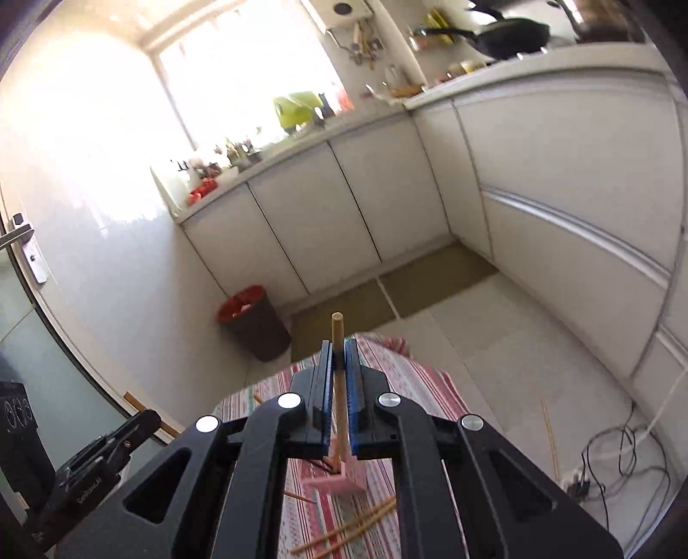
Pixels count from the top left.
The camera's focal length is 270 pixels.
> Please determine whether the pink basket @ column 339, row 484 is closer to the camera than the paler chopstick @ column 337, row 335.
No
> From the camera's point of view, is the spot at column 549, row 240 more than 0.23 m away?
Yes
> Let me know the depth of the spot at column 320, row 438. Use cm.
6.5
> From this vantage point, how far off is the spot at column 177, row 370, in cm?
77.1
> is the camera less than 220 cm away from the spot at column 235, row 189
Yes
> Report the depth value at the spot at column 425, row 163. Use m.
1.134
